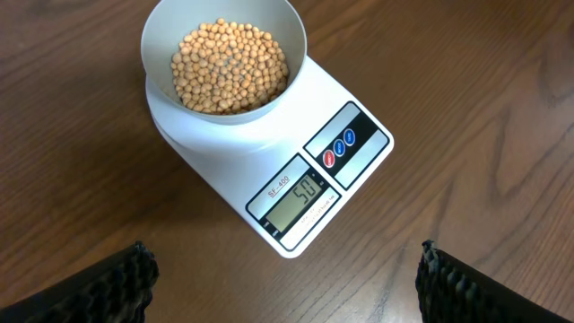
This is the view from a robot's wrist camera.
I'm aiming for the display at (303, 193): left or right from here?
right
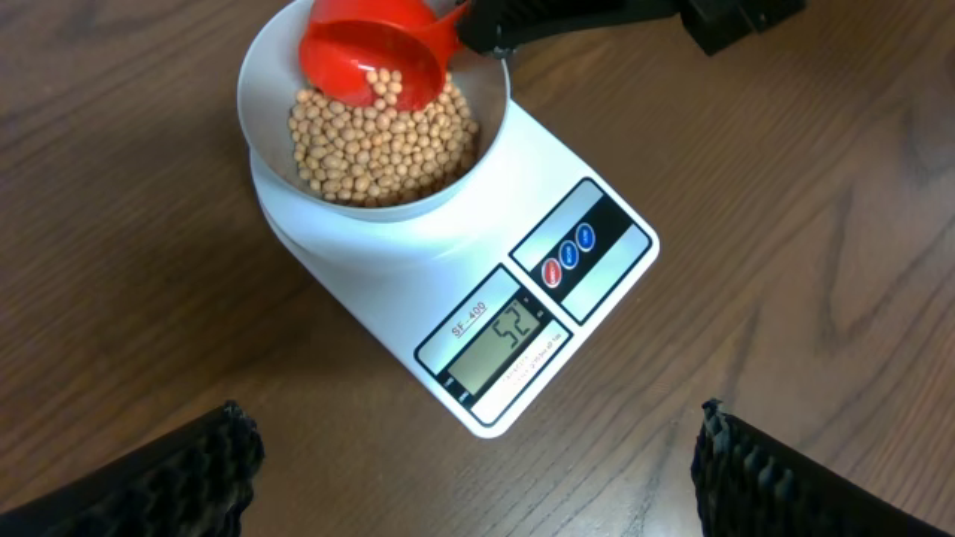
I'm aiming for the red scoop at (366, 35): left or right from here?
left
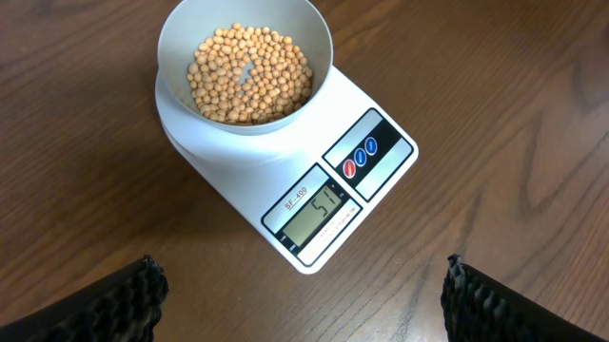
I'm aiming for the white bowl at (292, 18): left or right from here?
left
